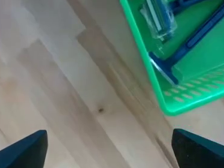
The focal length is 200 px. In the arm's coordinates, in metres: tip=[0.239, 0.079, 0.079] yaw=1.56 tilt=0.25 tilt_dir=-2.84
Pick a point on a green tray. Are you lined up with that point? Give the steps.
Green tray: pixel (193, 66)
Spot straight below the gripper: (115, 115)
Gap right in the image ~ 0.076 m
Gap up in the image ~ 0.050 m
Image right, in the arm's axes = (cos(yaw), sin(yaw)) = (cos(1.56), sin(1.56)) = (0.011, 1.000)
Image up, in the arm's axes = (-sin(yaw), cos(yaw)) = (-1.000, 0.011)
Move = gap right * image right + gap up * image up = 0.076 * (0.011, 1.000) + 0.050 * (-1.000, 0.011) = (-0.049, 0.077) m
New position = tip + move = (0.239, 0.079) + (-0.049, 0.077) = (0.190, 0.156) m
Distance to move = sqrt((-0.049)**2 + 0.077**2) = 0.091 m
Lined up (within 0.02 m)? 0.091 >= 0.02, so no
